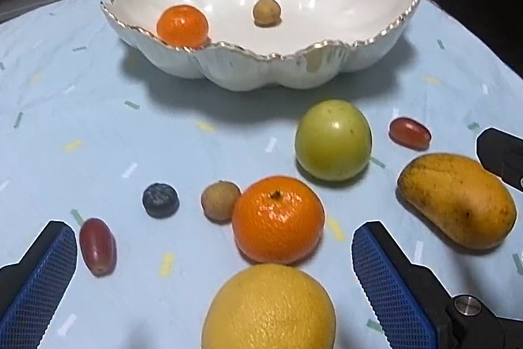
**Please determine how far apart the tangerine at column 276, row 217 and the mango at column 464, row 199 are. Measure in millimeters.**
103mm

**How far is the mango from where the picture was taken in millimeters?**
174mm

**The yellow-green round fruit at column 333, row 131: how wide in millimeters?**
46mm

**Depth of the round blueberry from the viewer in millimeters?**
223mm

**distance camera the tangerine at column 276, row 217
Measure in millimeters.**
181mm

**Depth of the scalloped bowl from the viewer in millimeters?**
379mm

